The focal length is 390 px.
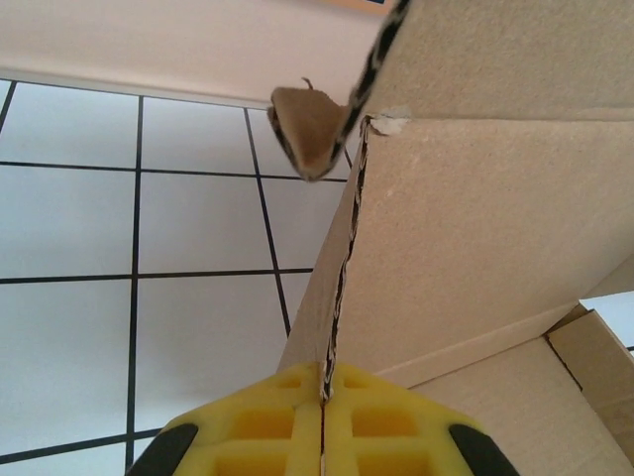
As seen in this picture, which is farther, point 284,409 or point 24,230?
point 24,230

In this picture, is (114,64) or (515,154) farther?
(114,64)

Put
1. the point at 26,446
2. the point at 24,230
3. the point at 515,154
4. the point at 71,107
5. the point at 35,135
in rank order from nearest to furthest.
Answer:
the point at 515,154 < the point at 26,446 < the point at 24,230 < the point at 35,135 < the point at 71,107

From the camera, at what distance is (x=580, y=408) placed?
0.981ft

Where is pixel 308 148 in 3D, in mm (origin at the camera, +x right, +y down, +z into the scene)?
(-1, -17, 74)

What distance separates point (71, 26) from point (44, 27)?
0.87 inches

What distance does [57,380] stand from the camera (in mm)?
214

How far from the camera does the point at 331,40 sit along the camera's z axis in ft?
1.34

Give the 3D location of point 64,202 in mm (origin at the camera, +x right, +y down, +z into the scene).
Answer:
(-180, -27, 280)

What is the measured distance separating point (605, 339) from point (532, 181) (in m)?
0.25

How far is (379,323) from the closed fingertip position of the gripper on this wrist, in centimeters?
7.1

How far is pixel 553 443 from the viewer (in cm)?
27.8

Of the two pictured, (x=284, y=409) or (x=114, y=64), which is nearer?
(x=284, y=409)

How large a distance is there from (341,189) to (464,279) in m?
0.23

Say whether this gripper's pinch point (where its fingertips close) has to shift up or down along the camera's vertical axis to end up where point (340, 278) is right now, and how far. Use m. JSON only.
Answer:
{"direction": "up", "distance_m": 0.027}

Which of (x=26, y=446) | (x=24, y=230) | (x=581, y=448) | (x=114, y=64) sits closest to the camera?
(x=26, y=446)

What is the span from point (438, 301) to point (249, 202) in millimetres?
205

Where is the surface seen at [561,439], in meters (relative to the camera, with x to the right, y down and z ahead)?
(0.178, 0.144, 0.281)

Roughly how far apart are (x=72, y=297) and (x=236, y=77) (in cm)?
28.0

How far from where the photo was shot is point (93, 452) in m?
0.20

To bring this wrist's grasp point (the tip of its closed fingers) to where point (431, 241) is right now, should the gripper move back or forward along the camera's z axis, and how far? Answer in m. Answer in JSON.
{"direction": "forward", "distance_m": 0.031}

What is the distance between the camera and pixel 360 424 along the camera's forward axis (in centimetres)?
6.9

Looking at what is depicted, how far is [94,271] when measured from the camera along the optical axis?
0.26 meters

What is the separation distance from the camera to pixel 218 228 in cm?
30.7

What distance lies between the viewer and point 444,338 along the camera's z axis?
213mm

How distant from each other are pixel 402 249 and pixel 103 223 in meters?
0.24

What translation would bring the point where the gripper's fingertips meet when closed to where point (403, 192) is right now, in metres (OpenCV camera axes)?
(0.021, -0.046, 0.004)
